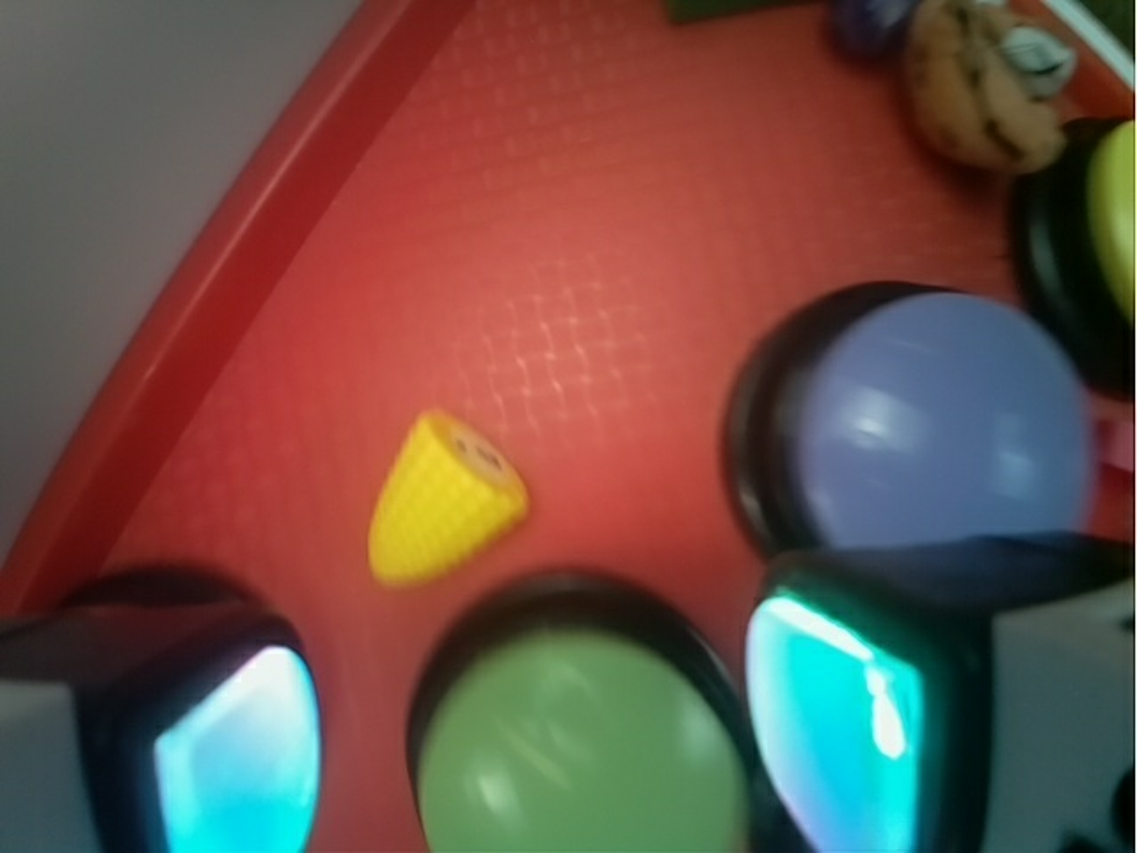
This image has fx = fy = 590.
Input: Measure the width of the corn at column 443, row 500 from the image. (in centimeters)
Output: 2.9
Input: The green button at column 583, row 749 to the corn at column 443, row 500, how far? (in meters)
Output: 0.063
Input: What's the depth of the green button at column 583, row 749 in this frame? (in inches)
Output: 4.9
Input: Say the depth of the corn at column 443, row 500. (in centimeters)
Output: 13.7
